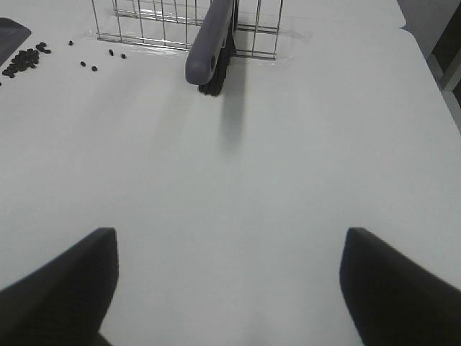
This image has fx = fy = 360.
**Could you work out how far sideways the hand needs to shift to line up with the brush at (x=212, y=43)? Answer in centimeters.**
left: 1.2 cm

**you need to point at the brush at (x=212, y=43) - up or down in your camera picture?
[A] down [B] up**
[B]

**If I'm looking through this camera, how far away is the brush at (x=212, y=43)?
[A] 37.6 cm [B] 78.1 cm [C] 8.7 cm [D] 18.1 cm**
[A]

